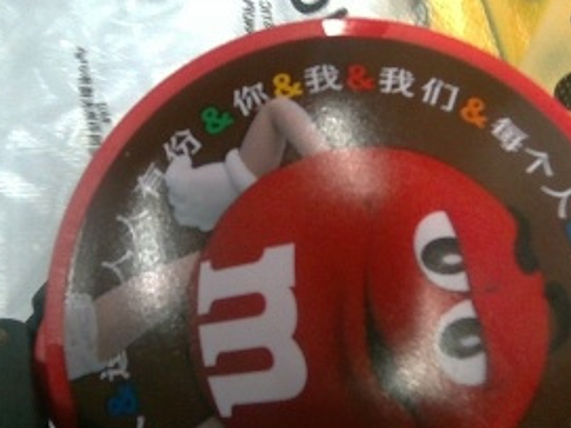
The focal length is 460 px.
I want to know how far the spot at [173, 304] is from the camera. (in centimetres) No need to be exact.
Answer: 6
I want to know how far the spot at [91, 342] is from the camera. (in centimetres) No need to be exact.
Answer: 6
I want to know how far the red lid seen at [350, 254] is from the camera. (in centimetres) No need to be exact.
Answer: 6
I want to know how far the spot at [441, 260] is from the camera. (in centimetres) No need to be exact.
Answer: 6
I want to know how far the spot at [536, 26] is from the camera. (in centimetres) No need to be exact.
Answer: 11
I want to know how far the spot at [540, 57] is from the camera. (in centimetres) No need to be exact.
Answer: 11
